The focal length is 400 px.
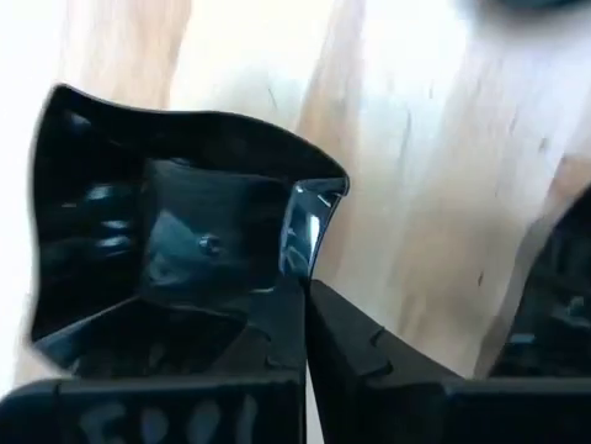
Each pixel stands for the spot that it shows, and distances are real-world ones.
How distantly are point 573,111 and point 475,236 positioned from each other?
51 millimetres

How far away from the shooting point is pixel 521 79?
5.31 inches

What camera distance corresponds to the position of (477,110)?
5.37 inches

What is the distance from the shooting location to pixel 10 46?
126mm

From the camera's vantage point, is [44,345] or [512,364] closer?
[44,345]

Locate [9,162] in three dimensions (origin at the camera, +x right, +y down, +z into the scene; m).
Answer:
(-0.101, -0.021, 0.133)

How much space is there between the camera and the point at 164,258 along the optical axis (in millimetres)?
130

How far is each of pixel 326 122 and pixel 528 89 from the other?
0.067 m

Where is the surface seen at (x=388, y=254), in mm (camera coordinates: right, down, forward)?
(33, 12, 146)

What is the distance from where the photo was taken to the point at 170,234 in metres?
0.129

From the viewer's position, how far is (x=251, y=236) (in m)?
0.128

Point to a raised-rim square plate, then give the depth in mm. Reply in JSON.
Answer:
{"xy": [170, 247], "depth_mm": 130}

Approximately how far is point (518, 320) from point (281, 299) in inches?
4.13

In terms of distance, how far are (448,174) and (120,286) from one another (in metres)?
0.118

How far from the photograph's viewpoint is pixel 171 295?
131mm

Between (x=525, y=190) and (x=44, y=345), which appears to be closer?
(x=44, y=345)

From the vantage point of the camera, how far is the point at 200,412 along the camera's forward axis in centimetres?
3.5
